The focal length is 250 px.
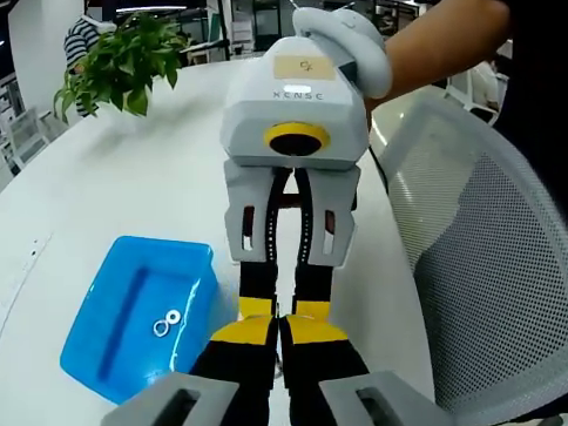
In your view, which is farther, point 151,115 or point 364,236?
point 151,115

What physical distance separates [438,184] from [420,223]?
0.201ft

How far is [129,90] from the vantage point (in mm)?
465

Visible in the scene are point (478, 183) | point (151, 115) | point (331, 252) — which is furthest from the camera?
point (151, 115)

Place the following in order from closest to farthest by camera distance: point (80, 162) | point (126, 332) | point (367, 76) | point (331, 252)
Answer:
point (367, 76)
point (331, 252)
point (126, 332)
point (80, 162)

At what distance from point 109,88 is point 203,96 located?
16.35 inches

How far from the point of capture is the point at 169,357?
0.617 ft

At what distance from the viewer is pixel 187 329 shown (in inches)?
6.81

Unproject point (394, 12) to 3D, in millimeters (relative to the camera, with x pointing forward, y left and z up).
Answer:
(3742, -2520, 4422)

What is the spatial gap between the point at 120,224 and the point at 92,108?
425mm

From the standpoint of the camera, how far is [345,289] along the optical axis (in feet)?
0.81

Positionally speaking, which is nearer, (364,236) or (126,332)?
(126,332)

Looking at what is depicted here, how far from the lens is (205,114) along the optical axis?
642 mm

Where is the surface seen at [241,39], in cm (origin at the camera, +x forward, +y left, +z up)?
(502.2, 104.7, 432.4)

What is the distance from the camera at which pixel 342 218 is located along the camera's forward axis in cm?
14.9

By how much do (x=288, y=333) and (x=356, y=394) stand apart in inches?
1.95

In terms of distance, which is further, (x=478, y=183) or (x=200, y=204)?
(x=200, y=204)

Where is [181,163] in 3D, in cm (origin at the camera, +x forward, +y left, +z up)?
(44.3, 19.8, 9.4)

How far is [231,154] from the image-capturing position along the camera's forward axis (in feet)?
0.41

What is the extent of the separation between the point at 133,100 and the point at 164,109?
0.26m

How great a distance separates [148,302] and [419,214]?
14.62 inches

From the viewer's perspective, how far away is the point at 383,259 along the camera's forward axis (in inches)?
10.62

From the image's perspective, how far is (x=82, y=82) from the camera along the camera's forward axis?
1.315ft
